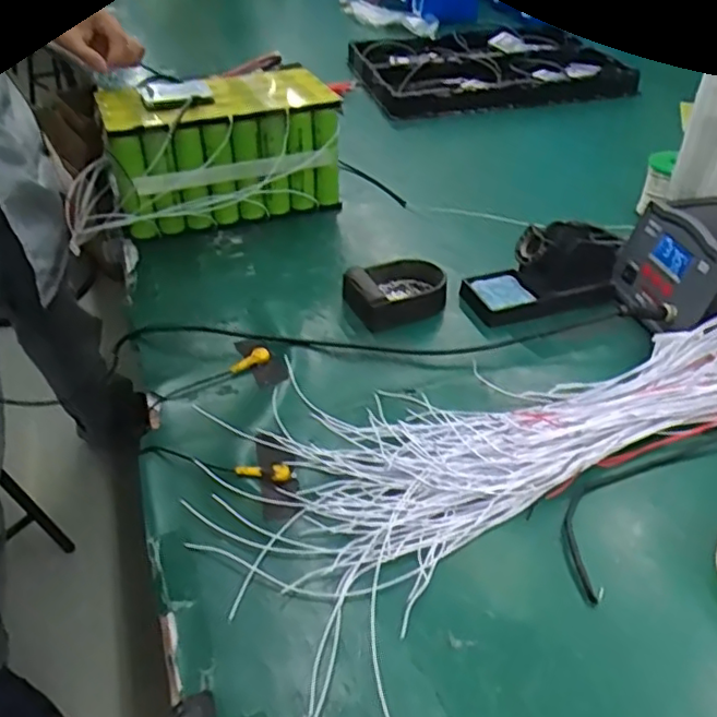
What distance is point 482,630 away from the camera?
1.438 feet

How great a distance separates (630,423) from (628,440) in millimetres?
14

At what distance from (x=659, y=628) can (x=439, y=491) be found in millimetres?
169

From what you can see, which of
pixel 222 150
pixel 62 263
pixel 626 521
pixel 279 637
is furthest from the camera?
pixel 62 263

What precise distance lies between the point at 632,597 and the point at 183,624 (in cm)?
29.9

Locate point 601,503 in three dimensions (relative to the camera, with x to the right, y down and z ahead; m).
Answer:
(0.185, 0.111, 0.517)

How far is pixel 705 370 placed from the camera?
589mm

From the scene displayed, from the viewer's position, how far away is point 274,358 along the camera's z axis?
2.132 ft

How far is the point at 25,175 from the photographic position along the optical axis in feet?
3.03

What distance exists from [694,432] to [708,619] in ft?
0.53

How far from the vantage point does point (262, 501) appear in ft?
1.66

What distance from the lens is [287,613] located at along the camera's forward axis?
446 mm

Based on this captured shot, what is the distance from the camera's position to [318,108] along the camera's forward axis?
2.752 ft

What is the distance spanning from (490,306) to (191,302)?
320 millimetres

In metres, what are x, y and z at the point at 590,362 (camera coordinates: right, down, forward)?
(0.221, 0.004, 0.645)

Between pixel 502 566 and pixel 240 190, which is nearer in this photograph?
pixel 502 566

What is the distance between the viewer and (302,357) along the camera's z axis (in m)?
0.66

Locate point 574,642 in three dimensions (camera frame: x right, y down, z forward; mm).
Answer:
(138, 182, 435)

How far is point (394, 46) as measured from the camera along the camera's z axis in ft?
4.47

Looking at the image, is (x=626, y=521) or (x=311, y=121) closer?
(x=626, y=521)

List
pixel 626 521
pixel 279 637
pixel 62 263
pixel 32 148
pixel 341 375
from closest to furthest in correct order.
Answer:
pixel 279 637 → pixel 626 521 → pixel 341 375 → pixel 32 148 → pixel 62 263

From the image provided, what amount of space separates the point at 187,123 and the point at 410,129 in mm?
454

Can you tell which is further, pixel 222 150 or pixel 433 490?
pixel 222 150
